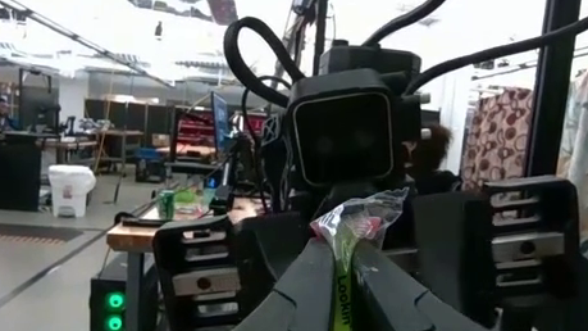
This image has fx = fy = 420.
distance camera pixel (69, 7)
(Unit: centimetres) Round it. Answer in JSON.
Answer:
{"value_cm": 552}
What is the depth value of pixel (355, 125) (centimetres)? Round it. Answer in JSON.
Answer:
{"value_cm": 19}
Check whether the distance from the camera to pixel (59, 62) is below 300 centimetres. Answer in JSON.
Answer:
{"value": false}
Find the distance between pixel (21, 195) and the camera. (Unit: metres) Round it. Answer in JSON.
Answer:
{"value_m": 4.92}
